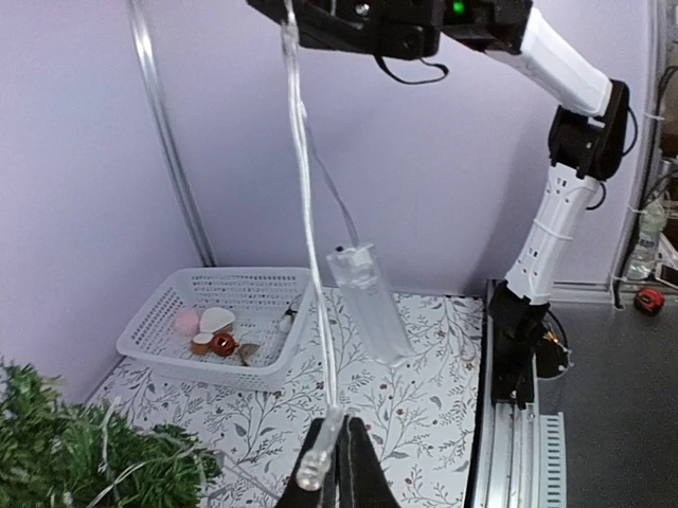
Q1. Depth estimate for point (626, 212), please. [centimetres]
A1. 55.1 cm.

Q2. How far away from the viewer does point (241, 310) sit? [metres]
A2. 0.760 m.

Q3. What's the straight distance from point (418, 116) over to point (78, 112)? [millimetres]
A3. 670 mm.

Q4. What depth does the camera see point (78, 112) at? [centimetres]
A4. 56.4 cm.

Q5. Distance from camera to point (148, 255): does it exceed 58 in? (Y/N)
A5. N.

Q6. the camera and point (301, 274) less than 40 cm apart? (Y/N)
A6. N.

